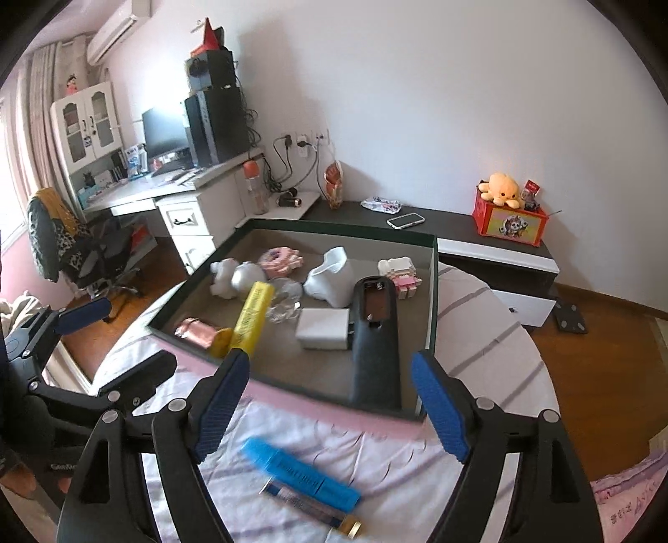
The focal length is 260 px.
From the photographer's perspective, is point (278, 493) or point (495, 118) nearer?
point (278, 493)

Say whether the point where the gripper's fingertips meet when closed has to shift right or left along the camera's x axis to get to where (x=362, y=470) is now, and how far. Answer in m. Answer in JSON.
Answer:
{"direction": "right", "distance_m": 0.025}

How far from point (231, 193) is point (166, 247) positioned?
4.531 ft

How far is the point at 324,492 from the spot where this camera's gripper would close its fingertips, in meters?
0.115

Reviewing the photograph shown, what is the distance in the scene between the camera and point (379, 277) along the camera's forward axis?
27.0 centimetres

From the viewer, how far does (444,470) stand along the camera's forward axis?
150mm

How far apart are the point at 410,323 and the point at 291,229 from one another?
21.2 centimetres

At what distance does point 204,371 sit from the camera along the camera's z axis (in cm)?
21.7

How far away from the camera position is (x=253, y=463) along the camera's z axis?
17.2cm

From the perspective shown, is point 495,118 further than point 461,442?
Yes

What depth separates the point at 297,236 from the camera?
370mm

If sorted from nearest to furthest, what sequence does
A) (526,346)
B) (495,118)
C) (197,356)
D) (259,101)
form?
(197,356)
(526,346)
(495,118)
(259,101)

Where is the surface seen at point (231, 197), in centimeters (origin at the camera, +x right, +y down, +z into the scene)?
(-44.4, -40.7, 107.6)

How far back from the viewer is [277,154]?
3.972ft

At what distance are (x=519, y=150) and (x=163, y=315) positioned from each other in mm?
1366

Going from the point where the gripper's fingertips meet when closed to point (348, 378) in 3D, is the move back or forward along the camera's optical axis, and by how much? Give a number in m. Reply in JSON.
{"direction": "forward", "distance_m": 0.098}

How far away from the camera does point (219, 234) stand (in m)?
1.052

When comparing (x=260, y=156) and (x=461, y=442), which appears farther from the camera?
(x=260, y=156)

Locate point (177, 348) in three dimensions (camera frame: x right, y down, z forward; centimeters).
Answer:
(-14.4, 5.9, 21.1)

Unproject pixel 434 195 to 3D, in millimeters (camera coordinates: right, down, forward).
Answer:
(513, -443, 1123)

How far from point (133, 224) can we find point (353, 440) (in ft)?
7.962

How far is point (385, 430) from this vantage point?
16.8 centimetres

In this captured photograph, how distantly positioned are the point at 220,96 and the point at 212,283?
1.056 meters

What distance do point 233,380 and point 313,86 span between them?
4.212 ft

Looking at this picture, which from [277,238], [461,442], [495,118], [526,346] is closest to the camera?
[461,442]

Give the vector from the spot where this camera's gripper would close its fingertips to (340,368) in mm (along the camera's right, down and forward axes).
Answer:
(10, 41, 107)

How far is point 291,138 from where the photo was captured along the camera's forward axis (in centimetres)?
114.6
